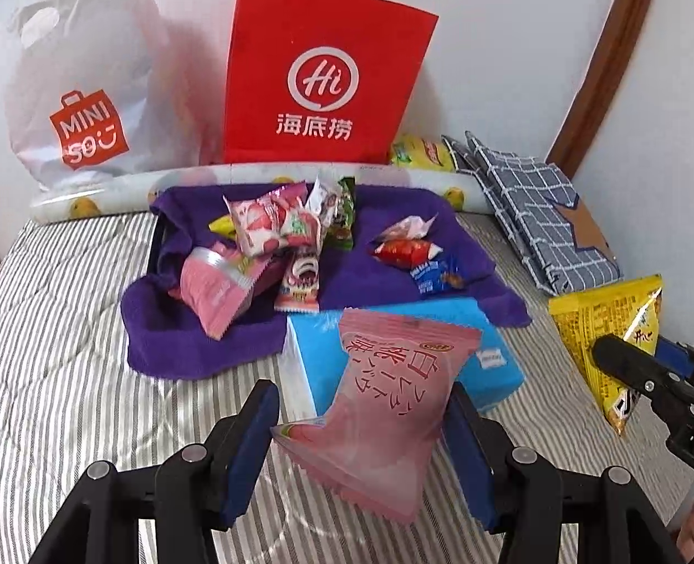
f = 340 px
**Which sits in front relative to the camera, the spot at pixel (x=352, y=72) or the spot at pixel (x=461, y=70)?**
The spot at pixel (x=352, y=72).

